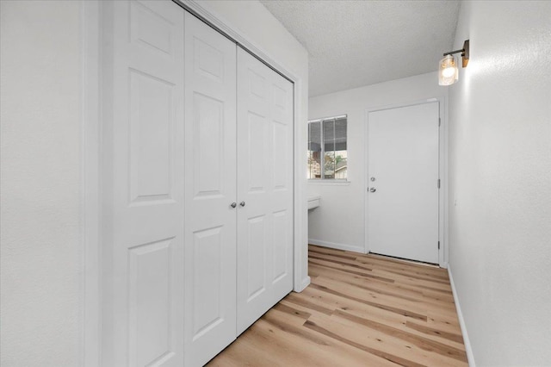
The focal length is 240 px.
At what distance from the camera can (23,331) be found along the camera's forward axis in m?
0.77

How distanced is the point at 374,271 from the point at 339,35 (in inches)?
101

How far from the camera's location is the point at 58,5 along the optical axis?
2.69 feet

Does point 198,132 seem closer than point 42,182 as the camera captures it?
No

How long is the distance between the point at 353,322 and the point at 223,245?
119 centimetres

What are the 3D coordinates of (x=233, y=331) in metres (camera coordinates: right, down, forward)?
(-0.28, 1.00, 1.64)

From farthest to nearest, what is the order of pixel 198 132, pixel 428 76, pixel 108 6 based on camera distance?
pixel 428 76 > pixel 198 132 > pixel 108 6

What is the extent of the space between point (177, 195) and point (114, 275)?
1.44 feet

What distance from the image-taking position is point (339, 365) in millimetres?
1439

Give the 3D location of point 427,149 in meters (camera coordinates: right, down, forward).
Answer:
(1.94, -0.43, 3.09)

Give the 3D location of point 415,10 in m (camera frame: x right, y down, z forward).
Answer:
(1.13, -1.39, 1.96)

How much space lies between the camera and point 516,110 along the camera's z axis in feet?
2.43

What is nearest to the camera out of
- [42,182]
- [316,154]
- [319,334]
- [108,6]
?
[42,182]

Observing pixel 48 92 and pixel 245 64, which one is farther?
pixel 245 64

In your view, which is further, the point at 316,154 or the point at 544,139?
the point at 316,154

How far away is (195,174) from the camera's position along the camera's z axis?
136cm

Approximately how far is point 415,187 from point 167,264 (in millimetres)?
3084

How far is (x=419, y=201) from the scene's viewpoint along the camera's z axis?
3139 mm

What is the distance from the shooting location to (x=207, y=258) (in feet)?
4.75

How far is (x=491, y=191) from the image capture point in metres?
1.00

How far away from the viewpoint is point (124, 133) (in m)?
1.03

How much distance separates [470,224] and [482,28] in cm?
104

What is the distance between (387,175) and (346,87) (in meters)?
1.41
